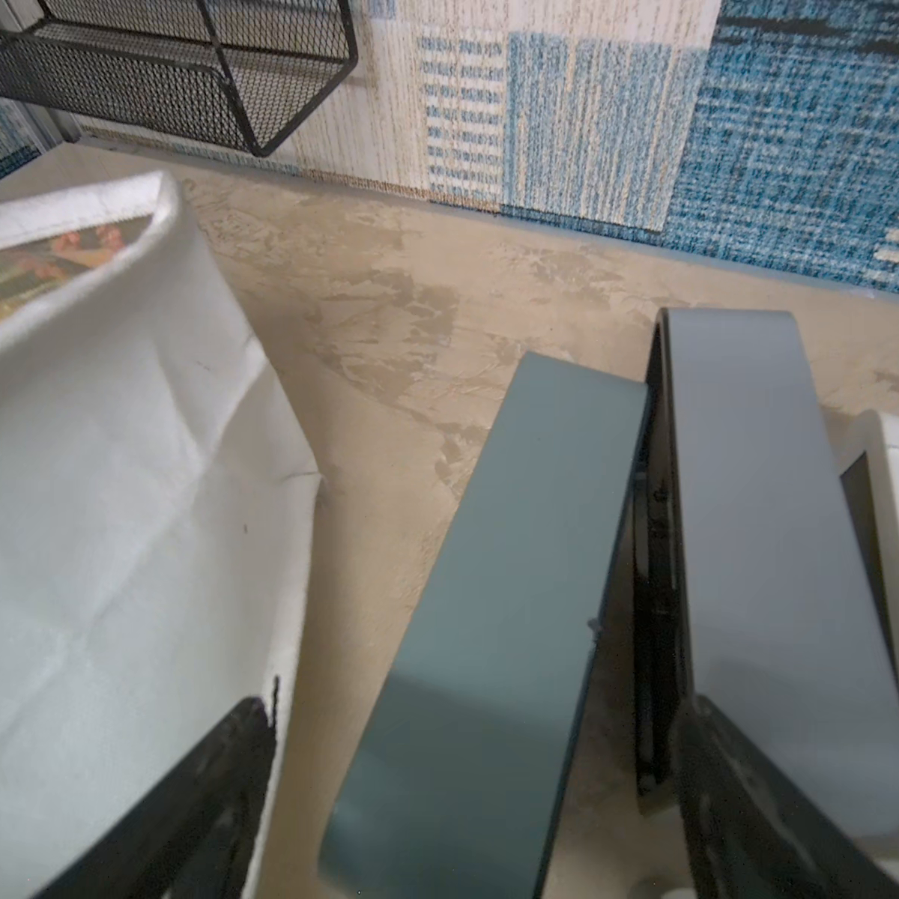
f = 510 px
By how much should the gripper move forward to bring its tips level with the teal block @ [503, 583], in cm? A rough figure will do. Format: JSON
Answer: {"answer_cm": 3}
